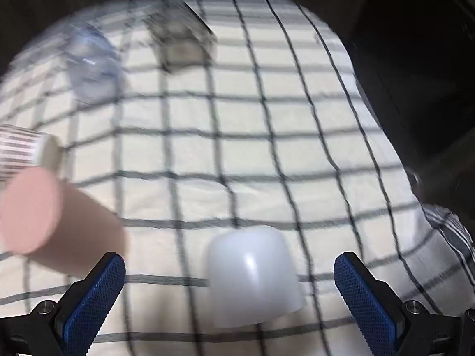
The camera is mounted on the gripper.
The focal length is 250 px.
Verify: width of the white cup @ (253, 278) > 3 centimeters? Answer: Yes.
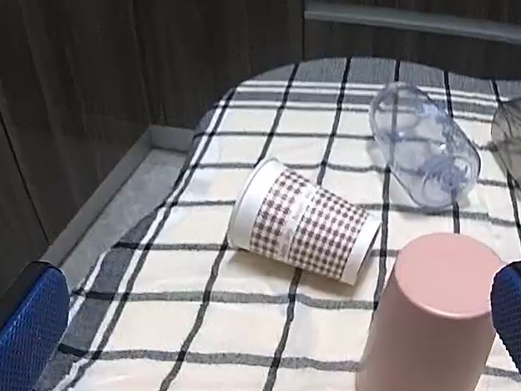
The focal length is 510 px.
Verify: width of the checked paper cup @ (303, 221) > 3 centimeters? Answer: Yes.
